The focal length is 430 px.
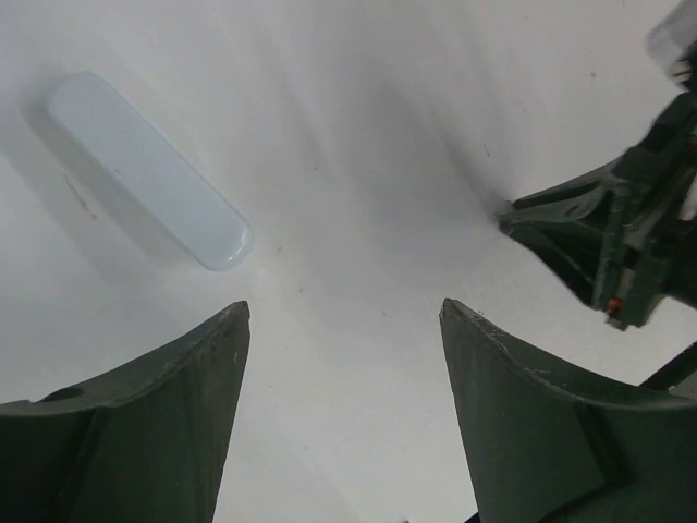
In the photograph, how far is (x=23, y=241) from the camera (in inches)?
8.01

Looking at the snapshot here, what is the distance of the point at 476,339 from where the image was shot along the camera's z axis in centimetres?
11.6

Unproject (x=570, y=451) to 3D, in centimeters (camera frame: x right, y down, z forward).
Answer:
(3.5, 3.0, 6.7)

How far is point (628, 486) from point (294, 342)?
0.22 metres

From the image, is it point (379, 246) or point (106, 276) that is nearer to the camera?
point (106, 276)

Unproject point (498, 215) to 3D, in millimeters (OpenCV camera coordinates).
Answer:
(103, -35, 300)

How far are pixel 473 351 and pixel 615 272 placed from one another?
0.12m

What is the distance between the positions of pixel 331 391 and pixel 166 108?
188 mm

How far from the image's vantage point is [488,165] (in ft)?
0.96

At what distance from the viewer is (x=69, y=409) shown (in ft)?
0.20

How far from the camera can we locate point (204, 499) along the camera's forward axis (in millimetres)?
104

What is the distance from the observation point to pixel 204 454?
104 millimetres

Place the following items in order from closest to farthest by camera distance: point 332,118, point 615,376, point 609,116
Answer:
point 332,118, point 609,116, point 615,376

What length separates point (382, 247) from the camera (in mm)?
271

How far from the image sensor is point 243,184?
23.7 cm

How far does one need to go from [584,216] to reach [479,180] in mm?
102

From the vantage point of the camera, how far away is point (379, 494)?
0.29m

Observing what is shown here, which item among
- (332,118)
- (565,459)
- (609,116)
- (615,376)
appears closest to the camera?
(565,459)

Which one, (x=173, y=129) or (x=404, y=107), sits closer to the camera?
(x=173, y=129)

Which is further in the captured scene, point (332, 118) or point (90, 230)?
point (332, 118)

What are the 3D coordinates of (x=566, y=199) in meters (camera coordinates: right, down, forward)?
(0.117, -0.035, 0.230)

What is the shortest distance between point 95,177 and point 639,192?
0.25 m

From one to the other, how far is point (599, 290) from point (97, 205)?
0.26 metres
